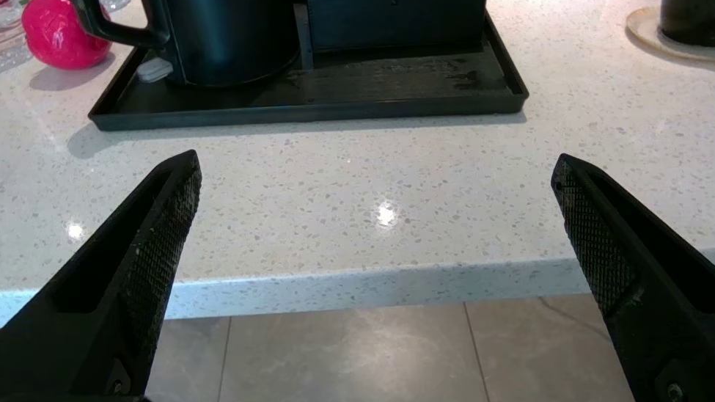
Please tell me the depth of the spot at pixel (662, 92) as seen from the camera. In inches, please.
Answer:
Estimated at 16 in.
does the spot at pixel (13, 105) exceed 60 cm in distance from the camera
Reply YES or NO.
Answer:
NO
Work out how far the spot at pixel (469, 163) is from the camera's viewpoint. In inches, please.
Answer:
13 in.
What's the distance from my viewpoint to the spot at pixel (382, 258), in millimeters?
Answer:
The spot at pixel (382, 258) sits about 281 mm away.
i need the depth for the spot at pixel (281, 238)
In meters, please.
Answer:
0.29 m, roughly.
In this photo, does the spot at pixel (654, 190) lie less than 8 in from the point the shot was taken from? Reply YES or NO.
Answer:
NO
